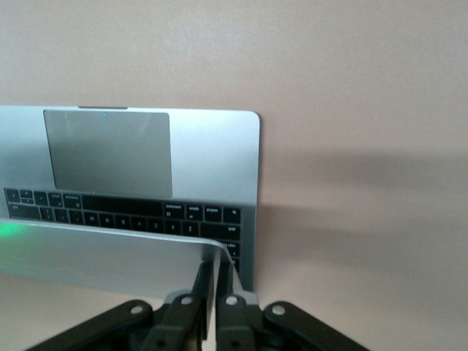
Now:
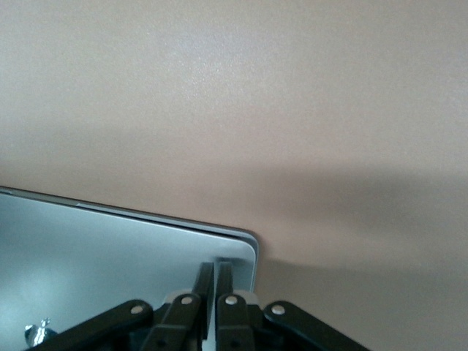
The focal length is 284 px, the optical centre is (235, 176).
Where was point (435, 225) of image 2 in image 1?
[382, 88]
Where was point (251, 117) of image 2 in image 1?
[245, 25]
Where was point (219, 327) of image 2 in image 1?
on the gripper
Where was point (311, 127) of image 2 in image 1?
[288, 27]
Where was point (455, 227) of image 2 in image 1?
[395, 87]
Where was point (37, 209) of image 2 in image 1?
[98, 118]
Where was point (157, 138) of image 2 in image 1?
[179, 52]
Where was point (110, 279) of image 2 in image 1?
[156, 163]
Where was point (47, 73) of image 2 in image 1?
[93, 14]
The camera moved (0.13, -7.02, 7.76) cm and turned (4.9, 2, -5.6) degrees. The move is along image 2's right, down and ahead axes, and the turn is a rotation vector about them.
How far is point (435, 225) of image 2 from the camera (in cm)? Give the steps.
In image 1: (382, 88)
Lens distortion: small
Corrected for the turn = (382, 88) rotated by (-4.9, -2, 5.6) degrees = (373, 129)
Shift in y = 129 - 225 = -96 px
Pixels from centre = 129 - 176 = -47 px
Depth = (focal length * move down - pixels from centre * move ahead) / shift = (284 * (-7.02) - (-47) * 7.76) / (-96) = (-1993.68 - (-364.72)) / (-96) = -1628.96 / (-96) = 17.0 cm
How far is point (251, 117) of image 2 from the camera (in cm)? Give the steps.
In image 1: (245, 25)
Lens distortion: small
Corrected for the turn = (245, 25) rotated by (-4.9, -2, 5.6) degrees = (248, 56)
Shift in y = 56 - 117 = -61 px
Pixels from centre = 56 - 176 = -120 px
Depth = (focal length * move down - pixels from centre * move ahead) / shift = (284 * (-7.02) - (-120) * 7.76) / (-61) = (-1993.68 - (-931.2)) / (-61) = -1062.48 / (-61) = 17.4 cm
